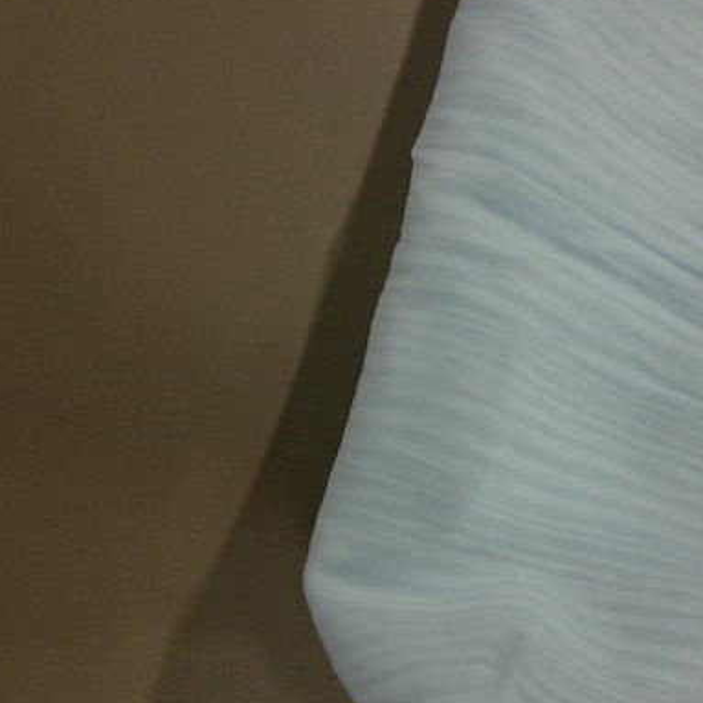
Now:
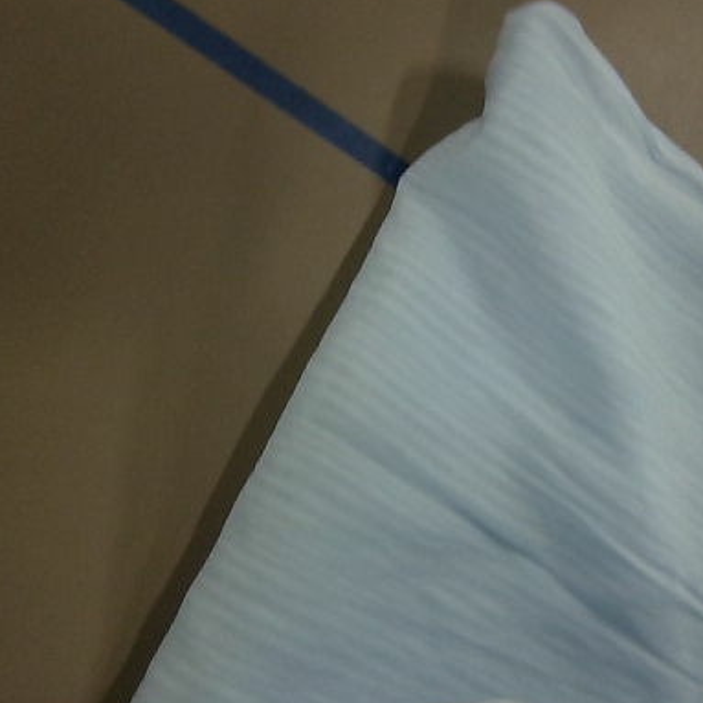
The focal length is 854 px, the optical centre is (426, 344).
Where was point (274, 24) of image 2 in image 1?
out of view
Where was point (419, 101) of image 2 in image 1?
out of view
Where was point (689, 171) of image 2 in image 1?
out of view
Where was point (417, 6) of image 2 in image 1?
out of view
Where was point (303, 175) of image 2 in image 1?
out of view
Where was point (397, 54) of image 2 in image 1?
out of view
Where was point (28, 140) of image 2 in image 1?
out of view
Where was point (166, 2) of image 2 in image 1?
out of view
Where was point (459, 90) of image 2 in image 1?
out of view
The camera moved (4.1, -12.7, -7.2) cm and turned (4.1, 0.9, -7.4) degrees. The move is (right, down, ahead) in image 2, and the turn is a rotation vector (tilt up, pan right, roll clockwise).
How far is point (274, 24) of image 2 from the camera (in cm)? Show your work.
Same point in image 1: out of view, so can't triangulate
Depth by eye ~ 27.7 cm
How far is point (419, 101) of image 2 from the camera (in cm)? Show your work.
Same point in image 1: out of view, so can't triangulate
Depth by eye ~ 29.3 cm
